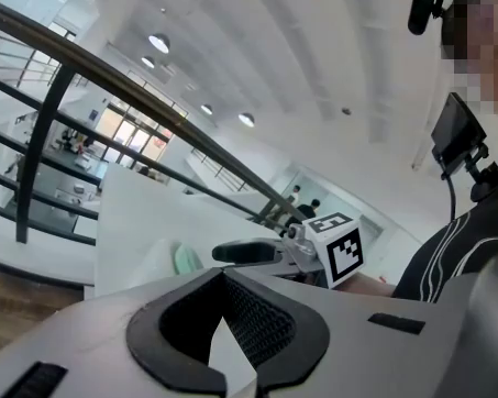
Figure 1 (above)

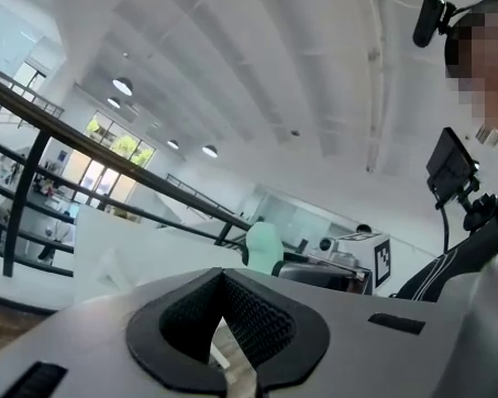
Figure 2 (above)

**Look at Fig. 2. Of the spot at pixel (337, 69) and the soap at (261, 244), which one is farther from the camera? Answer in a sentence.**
Measured from the camera, the farther of the soap at (261, 244) and the spot at pixel (337, 69) is the spot at pixel (337, 69).

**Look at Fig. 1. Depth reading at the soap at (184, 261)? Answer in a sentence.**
From where the picture was taken, the soap at (184, 261) is about 0.22 m away.

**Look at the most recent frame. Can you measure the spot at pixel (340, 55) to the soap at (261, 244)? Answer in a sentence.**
Measured point to point, the spot at pixel (340, 55) and the soap at (261, 244) are 3.16 m apart.

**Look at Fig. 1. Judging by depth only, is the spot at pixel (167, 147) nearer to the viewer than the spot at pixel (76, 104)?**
No.

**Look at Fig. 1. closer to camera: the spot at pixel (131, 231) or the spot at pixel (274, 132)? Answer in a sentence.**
Between the spot at pixel (131, 231) and the spot at pixel (274, 132), the lens is nearest to the spot at pixel (131, 231).

